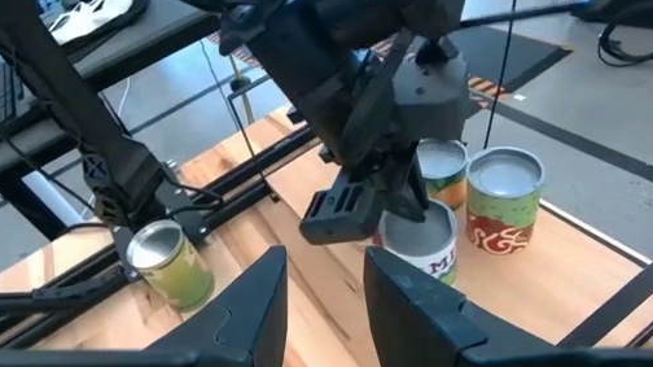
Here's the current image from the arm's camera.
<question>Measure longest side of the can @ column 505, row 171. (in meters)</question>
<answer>Around 0.10 meters, longest side.</answer>
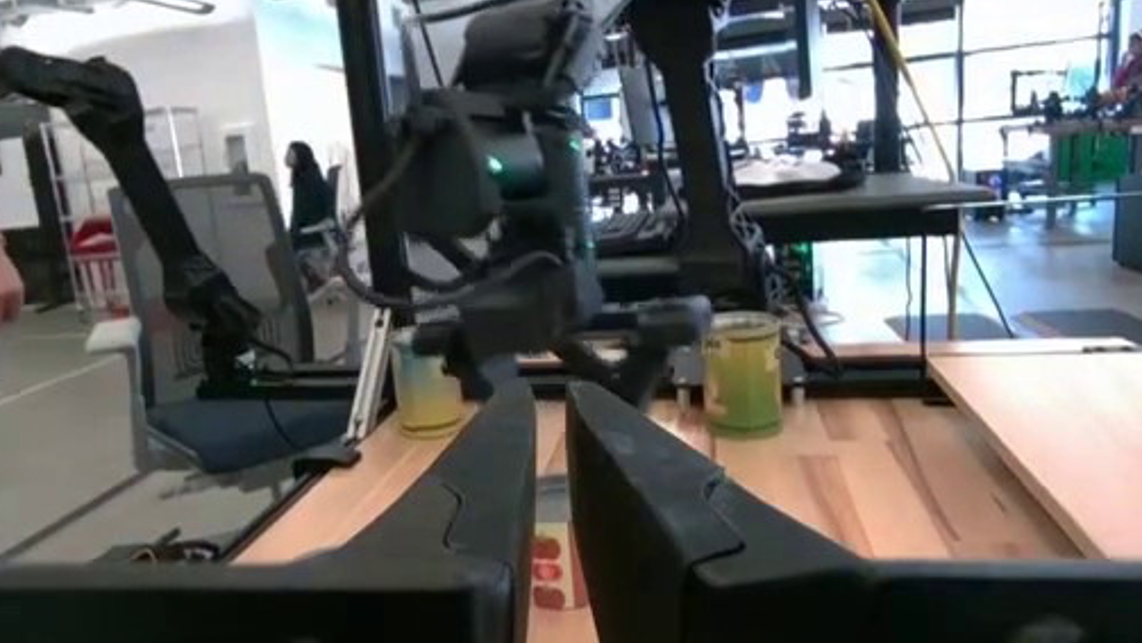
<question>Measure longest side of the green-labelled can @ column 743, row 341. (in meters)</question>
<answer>Around 0.11 meters, longest side.</answer>
